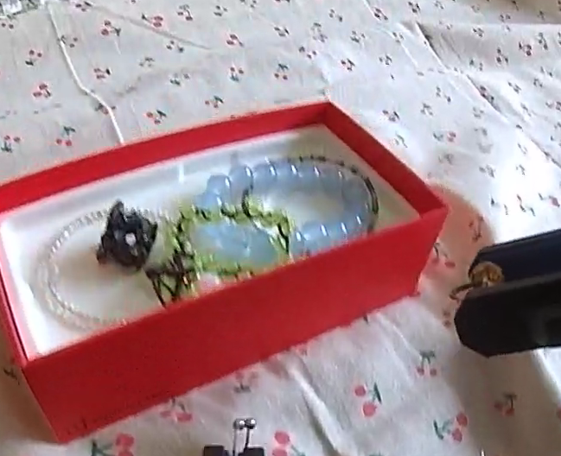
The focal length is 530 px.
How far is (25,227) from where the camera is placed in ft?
0.663

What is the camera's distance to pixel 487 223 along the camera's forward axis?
0.881ft

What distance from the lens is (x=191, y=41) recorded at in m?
0.401

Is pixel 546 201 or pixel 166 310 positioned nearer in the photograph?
pixel 166 310

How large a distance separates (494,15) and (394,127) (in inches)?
11.36

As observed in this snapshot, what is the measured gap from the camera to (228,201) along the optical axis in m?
0.230

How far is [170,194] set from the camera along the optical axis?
22.8 centimetres

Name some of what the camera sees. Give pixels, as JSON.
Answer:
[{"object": "short ball chain", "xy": [248, 425]}, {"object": "clear bead string", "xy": [51, 283]}]

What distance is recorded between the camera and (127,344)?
158mm

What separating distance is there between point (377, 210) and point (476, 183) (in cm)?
9.8

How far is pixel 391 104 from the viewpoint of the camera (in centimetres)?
37.2

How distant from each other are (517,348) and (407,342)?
0.110 metres

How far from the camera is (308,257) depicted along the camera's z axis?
18.4 centimetres

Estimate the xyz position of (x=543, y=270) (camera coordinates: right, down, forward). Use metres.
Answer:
(0.077, 0.009, 0.142)

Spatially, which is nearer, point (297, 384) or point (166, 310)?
point (166, 310)

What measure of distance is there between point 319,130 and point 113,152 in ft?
0.344

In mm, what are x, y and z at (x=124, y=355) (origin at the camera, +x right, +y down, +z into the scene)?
(-50, 40, 161)

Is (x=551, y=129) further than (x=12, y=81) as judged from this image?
Yes
